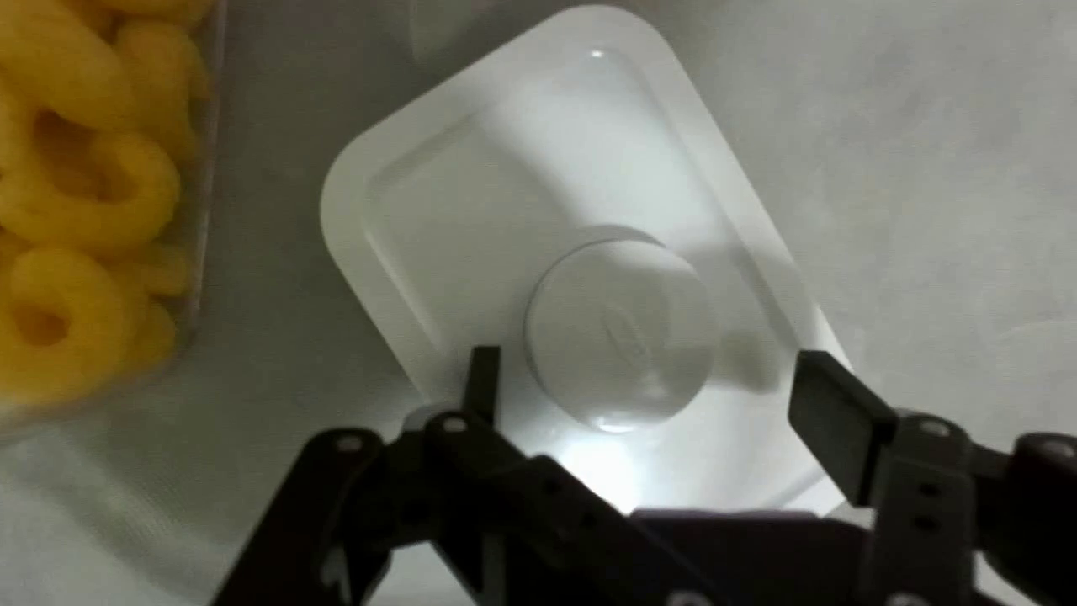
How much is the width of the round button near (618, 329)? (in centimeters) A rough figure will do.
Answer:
5 cm.
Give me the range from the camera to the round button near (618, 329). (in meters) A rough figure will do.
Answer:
0.16 m.
